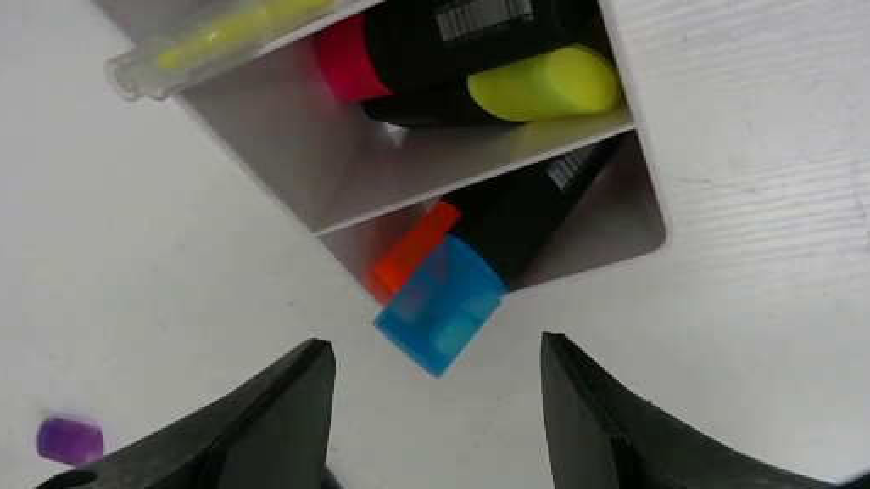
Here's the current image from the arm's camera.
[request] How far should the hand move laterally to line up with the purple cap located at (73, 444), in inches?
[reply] 8.1 inches to the left.
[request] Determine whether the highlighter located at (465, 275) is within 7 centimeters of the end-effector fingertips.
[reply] Yep.
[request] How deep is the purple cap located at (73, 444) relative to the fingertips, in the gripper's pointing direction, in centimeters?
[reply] 7.8 centimeters.
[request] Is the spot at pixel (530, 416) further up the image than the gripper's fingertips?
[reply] Nope.
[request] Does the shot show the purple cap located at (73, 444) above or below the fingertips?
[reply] Below.
